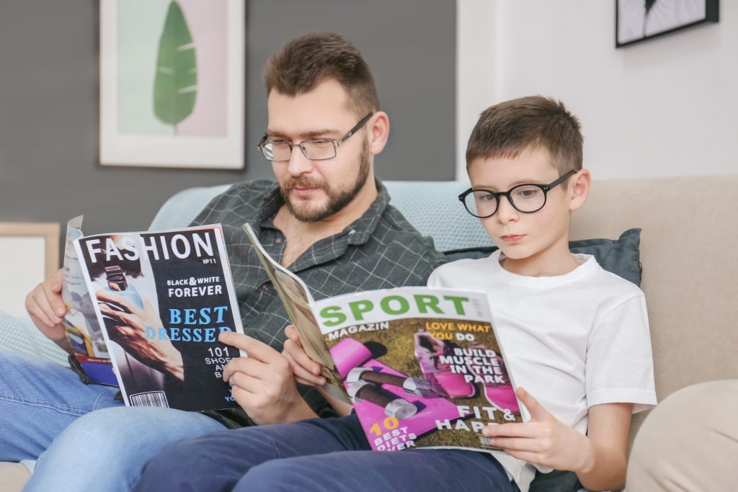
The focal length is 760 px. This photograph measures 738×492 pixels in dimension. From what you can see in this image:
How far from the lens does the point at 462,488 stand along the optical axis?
3.48 feet

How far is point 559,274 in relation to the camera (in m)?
1.32

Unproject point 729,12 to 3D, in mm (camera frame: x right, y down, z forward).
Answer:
(997, -645, 2107)

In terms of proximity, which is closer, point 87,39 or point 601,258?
point 601,258

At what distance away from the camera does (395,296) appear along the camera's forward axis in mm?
969

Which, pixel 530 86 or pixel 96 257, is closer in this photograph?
pixel 96 257

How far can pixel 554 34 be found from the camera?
288 centimetres

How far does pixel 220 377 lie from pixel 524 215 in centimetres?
58

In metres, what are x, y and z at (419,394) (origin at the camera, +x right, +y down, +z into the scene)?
(0.07, 0.20, 1.03)

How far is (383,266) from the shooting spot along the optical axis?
59.8 inches

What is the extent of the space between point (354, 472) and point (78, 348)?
707 mm

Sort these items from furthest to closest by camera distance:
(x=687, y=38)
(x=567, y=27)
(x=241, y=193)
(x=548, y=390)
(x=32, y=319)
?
(x=567, y=27) > (x=687, y=38) > (x=241, y=193) > (x=32, y=319) > (x=548, y=390)

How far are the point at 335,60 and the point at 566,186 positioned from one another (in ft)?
1.84

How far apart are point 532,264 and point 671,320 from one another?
0.24m

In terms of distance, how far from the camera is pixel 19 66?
2.82 m

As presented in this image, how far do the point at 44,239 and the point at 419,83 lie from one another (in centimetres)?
166

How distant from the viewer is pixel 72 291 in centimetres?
140

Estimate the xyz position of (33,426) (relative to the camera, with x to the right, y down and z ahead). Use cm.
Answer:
(-61, 33, 139)

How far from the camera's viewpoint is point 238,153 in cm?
306

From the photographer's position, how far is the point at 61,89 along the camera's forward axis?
2.88 meters

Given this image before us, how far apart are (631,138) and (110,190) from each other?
1.92m

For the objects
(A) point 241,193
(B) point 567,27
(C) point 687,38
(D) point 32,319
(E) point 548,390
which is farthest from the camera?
(B) point 567,27

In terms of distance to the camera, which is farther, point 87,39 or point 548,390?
point 87,39
